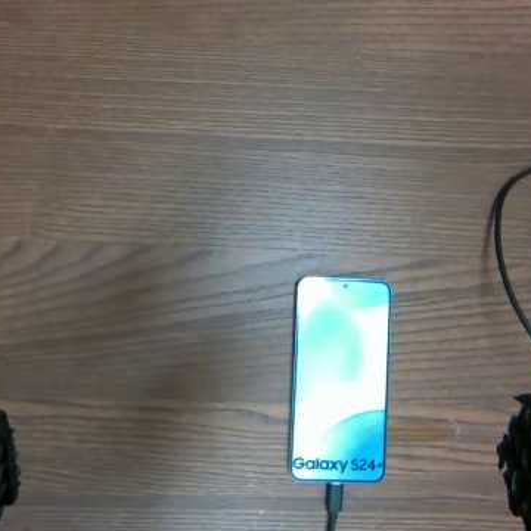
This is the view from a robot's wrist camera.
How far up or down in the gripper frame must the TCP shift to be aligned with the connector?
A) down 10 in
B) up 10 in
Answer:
A
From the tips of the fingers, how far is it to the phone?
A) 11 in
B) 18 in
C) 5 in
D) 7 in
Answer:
A
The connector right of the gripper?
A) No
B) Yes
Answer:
B
